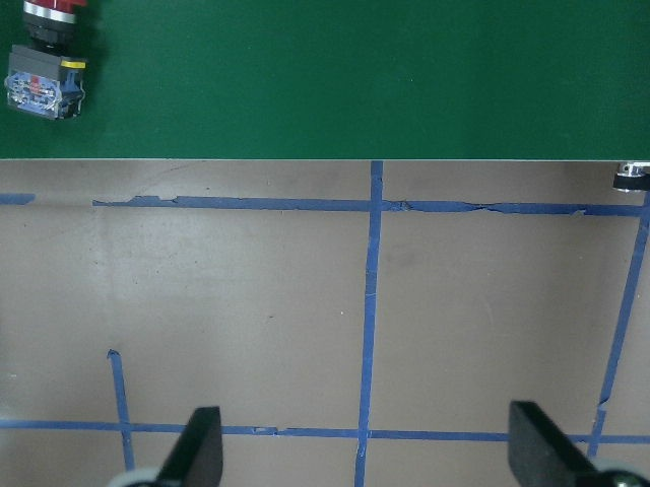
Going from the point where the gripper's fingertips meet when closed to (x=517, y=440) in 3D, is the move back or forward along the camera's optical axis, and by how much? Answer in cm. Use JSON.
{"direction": "back", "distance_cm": 2.2}

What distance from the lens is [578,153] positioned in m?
0.323

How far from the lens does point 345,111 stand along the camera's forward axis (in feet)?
1.050

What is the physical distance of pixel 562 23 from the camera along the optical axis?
0.305 meters

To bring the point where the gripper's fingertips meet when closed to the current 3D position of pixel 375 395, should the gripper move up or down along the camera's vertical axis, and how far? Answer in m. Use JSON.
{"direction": "down", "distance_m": 0.093}

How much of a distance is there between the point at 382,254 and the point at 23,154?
0.290 m

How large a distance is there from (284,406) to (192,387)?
3.70 inches

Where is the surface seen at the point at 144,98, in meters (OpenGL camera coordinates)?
(-0.124, 0.099, -0.322)

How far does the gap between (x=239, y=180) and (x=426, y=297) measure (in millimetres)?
200

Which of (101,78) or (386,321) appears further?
(386,321)

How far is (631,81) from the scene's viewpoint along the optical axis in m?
0.313

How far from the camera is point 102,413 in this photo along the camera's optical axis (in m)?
0.481

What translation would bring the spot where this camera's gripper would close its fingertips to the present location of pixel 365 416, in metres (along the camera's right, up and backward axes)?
(0.026, -0.117, -0.315)

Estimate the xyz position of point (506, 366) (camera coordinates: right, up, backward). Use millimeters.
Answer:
(173, -119, -457)

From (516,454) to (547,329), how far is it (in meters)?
0.341

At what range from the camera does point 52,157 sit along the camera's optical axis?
1.094 ft

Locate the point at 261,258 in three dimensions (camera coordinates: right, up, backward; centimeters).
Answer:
(-6.0, -1.3, -42.9)

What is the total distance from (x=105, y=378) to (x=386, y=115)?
14.70 inches

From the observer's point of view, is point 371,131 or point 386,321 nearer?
point 371,131

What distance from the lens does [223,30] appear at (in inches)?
12.21

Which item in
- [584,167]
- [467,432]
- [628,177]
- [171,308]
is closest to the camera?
[628,177]

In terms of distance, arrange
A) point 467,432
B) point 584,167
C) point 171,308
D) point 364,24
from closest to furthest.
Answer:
point 364,24
point 584,167
point 171,308
point 467,432

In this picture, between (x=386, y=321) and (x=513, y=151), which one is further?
(x=386, y=321)

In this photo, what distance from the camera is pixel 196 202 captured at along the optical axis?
0.415 metres

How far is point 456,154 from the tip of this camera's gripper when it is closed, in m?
0.217

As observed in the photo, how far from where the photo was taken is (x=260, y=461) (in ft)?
1.622

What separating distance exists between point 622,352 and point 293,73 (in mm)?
398
